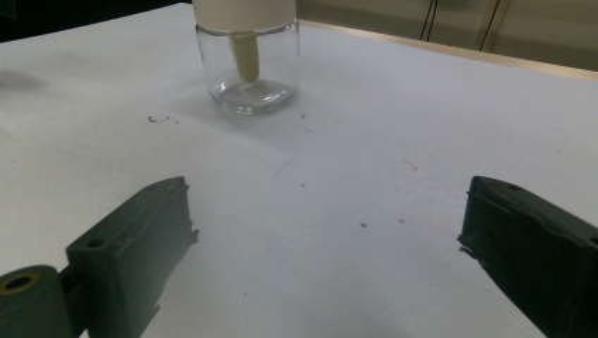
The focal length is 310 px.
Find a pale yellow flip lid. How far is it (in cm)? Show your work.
Position in the image: (223, 16)
Opposite edges: (196, 16), (295, 16)
Span in pixels = 295 - 196 = 99 px
True span ≈ 7.4 cm
Distance = focal length · true span / span in pixels = 310 · 7.4 / 99 = 23.2 cm
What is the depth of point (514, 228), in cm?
7.4
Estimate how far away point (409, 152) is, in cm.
22.1
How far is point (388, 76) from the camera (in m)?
0.32
